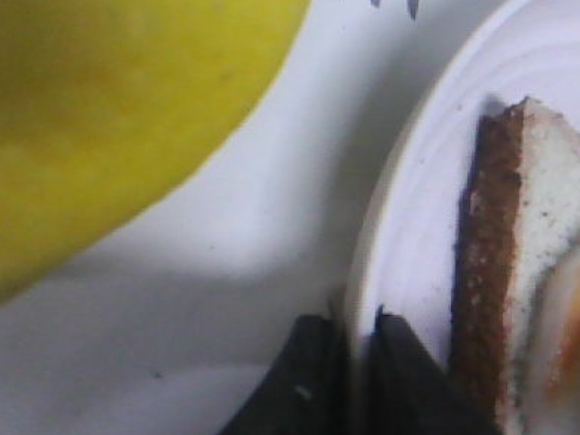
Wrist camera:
The camera sees the spot at 205,199 at a depth of fourteen centimetres.
Out of the spot at 413,43 and the spot at 244,109, the one further from the camera is the spot at 413,43.
Between the spot at 359,316 and the spot at 456,334, the one more in the foreground is the spot at 359,316.
The spot at 15,37 appears at a camera distance of seven centimetres.
